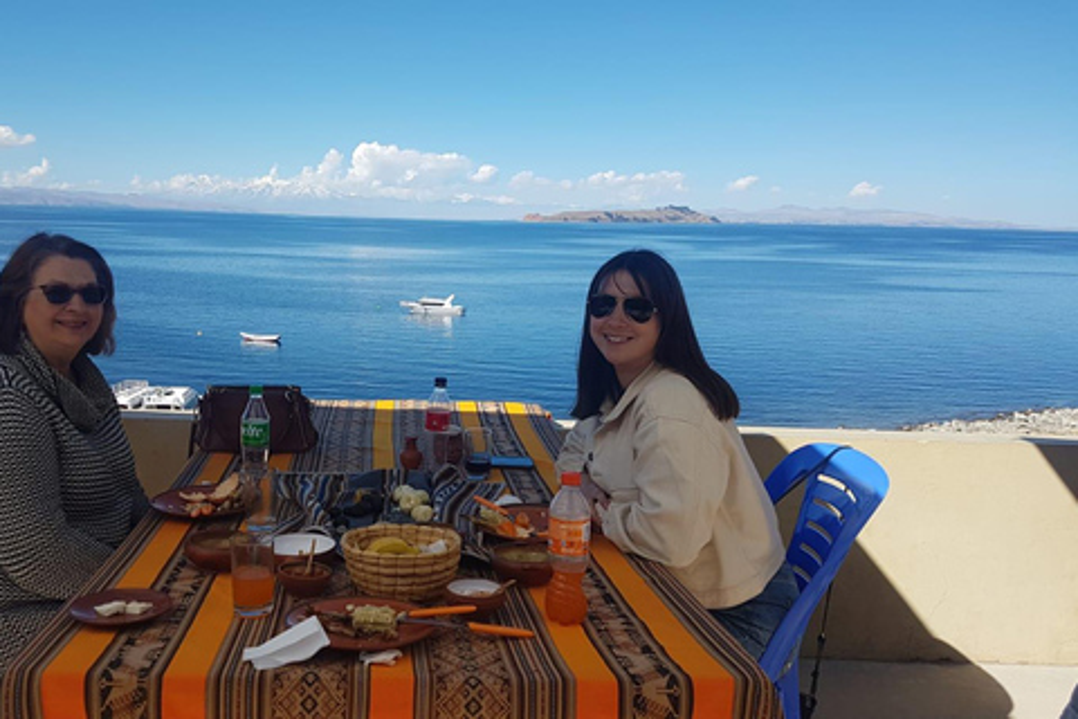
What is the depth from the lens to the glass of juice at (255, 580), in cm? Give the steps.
Opposite edges: (252, 533), (253, 616)
True size parallel to the image plane: about 15.8 cm
Size in pixels = sqrt((253 - 252)^2 + (616 - 533)^2) = 83 px
Focal length: about 930 px
Depth = focal length * true size / size in pixels = 930 * 15.8 / 83 = 177.0 cm
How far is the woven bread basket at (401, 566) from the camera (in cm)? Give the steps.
Opposite edges: (342, 554), (461, 558)
True size parallel to the image plane: about 23.4 cm
Size in pixels = sqrt((461 - 342)^2 + (558 - 554)^2) = 119 px
Depth = focal length * true size / size in pixels = 930 * 23.4 / 119 = 182.9 cm
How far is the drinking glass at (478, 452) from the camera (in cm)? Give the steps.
Opposite edges: (479, 426), (479, 478)
True size parallel to the image plane: about 16.4 cm
Size in pixels = 478 - 426 = 52 px
Depth = focal length * true size / size in pixels = 930 * 16.4 / 52 = 293.3 cm
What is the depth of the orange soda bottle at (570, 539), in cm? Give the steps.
Opposite edges: (569, 471), (567, 626)
True size parallel to the image plane: about 30.1 cm
Size in pixels = sqrt((569 - 567)^2 + (626 - 471)^2) = 155 px
Depth = focal length * true size / size in pixels = 930 * 30.1 / 155 = 180.6 cm
